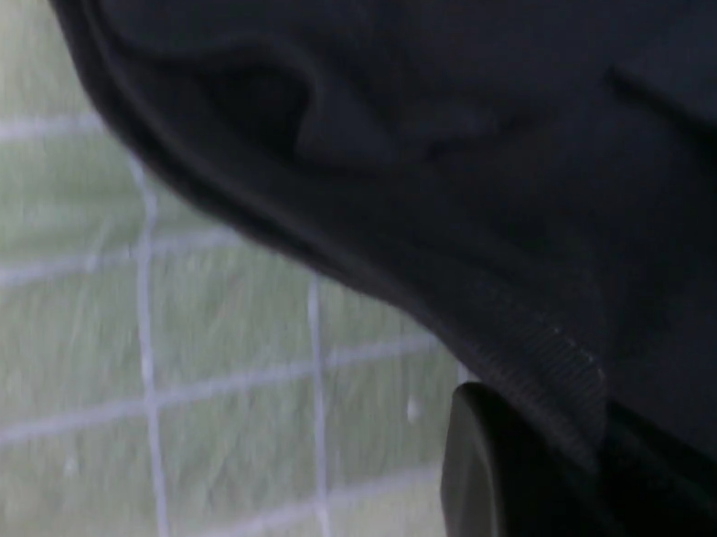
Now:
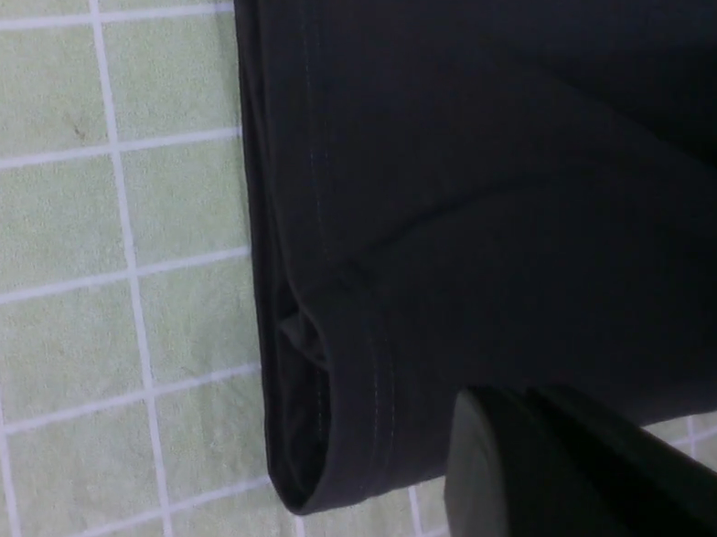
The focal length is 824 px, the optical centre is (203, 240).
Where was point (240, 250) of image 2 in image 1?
out of view
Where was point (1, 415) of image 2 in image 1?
out of view
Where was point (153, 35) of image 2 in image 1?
out of view
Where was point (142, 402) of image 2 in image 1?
out of view
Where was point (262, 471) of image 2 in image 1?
out of view
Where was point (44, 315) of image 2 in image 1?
out of view
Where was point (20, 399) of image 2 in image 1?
out of view
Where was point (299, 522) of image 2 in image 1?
out of view
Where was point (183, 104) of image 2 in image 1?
out of view
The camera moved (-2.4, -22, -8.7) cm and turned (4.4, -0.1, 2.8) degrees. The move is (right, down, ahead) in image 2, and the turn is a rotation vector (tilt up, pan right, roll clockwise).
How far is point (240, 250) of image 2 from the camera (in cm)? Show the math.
Match in image 1: out of view, so can't triangulate
Depth ≈ 27.4 cm
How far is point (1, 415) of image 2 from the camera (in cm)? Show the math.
Match in image 1: out of view, so can't triangulate
Depth ≈ 24.9 cm
